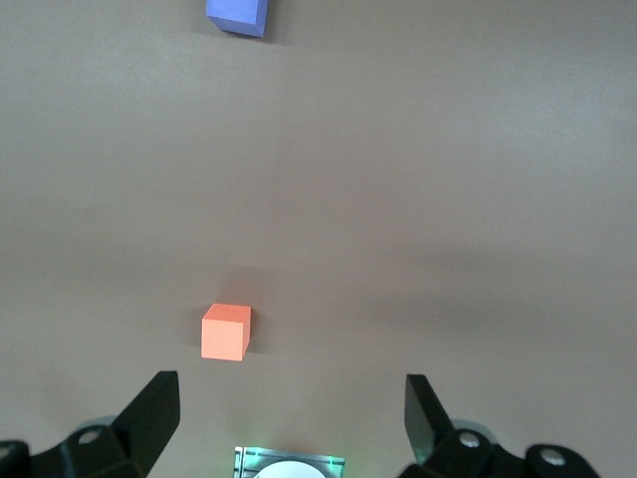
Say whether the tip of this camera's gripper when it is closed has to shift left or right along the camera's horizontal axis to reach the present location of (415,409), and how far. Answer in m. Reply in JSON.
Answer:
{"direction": "right", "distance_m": 0.043}

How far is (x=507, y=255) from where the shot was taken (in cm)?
58.6

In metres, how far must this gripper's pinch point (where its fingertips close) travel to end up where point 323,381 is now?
0.511

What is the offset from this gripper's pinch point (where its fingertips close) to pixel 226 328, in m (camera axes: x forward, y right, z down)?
(0.393, -0.126, 0.067)

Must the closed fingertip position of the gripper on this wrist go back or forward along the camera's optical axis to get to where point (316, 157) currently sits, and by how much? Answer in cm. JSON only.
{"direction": "forward", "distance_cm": 38.8}

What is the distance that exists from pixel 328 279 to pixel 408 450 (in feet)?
1.156

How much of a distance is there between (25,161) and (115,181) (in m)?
0.132

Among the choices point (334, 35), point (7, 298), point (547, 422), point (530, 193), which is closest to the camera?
point (334, 35)

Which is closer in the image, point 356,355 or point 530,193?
point 530,193

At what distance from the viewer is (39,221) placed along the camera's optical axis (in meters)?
0.577

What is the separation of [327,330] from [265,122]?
331mm

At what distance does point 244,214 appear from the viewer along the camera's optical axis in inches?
22.55

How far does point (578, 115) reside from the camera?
53.5cm

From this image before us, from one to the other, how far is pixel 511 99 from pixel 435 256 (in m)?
0.245

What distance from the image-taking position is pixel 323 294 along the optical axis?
23.77 inches

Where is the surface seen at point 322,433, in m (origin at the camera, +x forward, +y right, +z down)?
(0.669, 0.003, 0.337)

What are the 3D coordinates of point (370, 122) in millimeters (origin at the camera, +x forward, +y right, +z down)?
(540, 70, -165)

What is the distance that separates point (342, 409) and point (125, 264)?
42.8 centimetres

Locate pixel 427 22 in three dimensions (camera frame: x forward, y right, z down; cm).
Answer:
(50.7, 14.1, -29.0)

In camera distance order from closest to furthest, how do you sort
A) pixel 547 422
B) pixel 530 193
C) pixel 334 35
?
pixel 334 35, pixel 530 193, pixel 547 422

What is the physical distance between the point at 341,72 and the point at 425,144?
0.505 feet

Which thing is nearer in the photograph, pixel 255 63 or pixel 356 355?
pixel 255 63

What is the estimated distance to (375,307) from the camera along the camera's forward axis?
0.608 meters

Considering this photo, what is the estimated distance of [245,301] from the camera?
608 millimetres

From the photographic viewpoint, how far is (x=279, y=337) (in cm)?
62.3

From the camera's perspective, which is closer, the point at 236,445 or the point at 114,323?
the point at 114,323

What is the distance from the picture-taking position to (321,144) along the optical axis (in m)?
0.547
